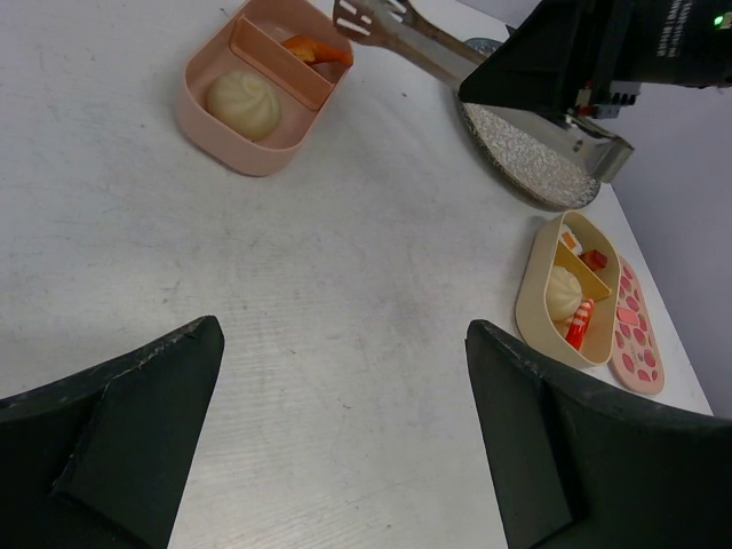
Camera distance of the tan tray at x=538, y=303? Its depth is about 17.1in.
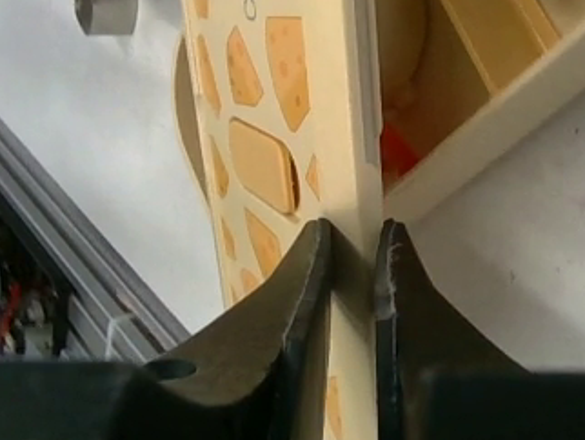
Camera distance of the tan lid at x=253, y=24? Its depth is about 6.0in.
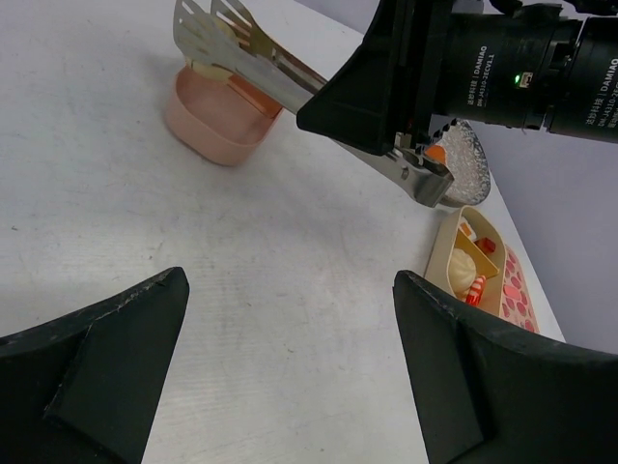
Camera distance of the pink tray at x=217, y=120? Its depth is about 16.2in.
